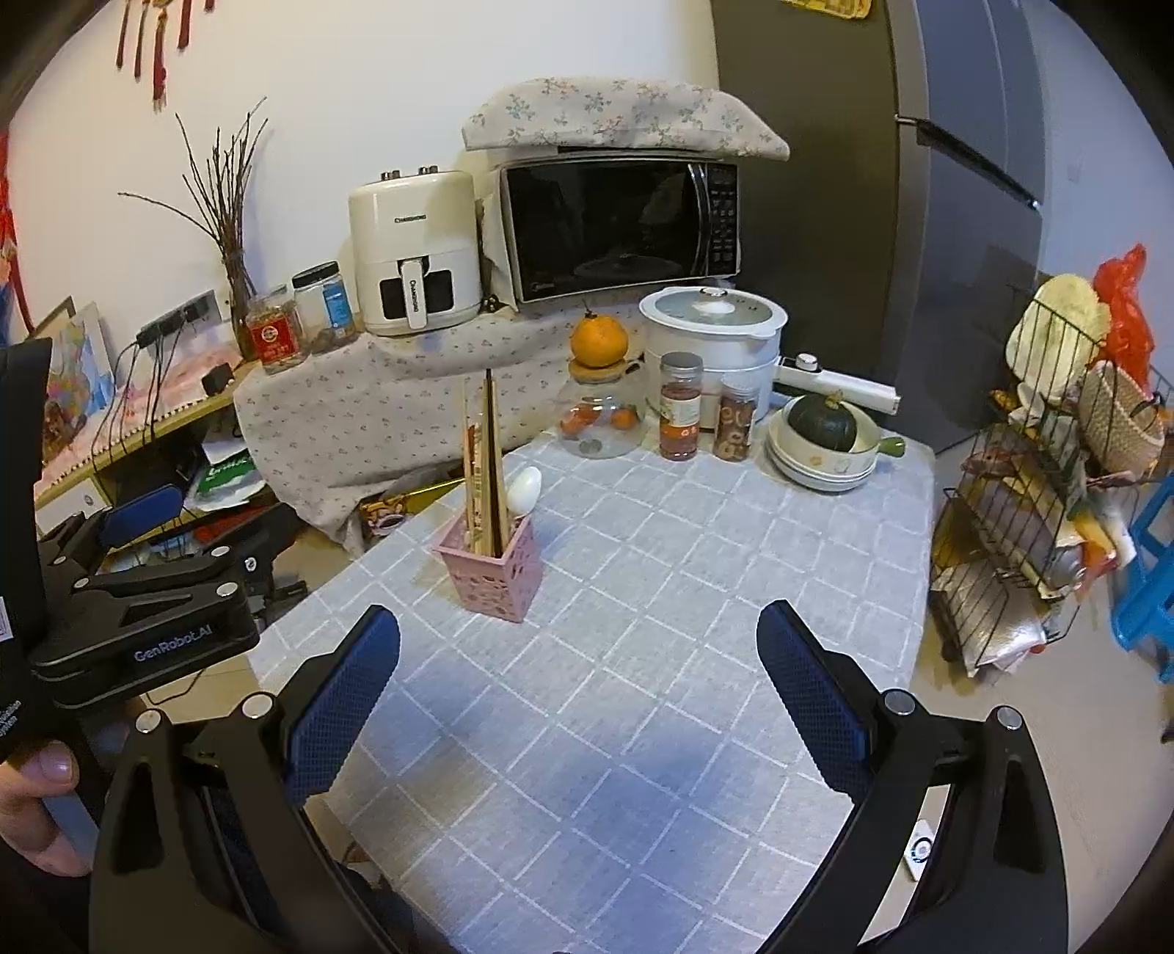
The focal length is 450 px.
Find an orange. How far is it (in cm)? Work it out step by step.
Pixel: (596, 339)
Endpoints: (571, 334), (627, 349)
Size in pixels = sqrt((627 - 571)^2 + (349 - 334)^2) = 58 px
Real size ≈ 7.8 cm
Depth = focal length * real size / size in pixels = 450 * 7.8 / 58 = 60.5 cm
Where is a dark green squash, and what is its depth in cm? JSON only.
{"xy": [817, 419], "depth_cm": 53.3}
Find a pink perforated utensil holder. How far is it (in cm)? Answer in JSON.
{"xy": [495, 588], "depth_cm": 42.4}
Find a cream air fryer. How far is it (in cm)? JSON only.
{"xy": [413, 227], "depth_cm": 62.7}
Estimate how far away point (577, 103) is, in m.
0.517
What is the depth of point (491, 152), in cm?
71.0
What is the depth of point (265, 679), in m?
0.393
